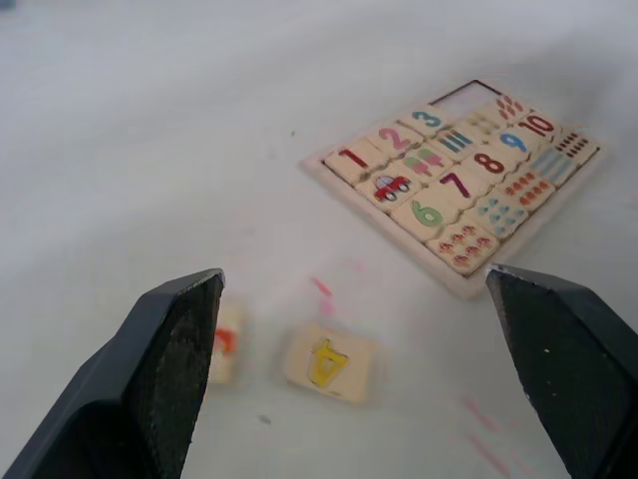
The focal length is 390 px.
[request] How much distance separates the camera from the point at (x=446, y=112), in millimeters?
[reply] The camera is 293 mm from the point at (x=446, y=112).
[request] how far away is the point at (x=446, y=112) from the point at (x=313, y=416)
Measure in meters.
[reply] I'd say 0.235 m.
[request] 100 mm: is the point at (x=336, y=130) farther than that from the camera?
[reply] yes
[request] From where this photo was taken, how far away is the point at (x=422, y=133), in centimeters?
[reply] 27.3 cm or so.
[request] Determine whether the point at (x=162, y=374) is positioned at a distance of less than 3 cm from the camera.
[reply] no
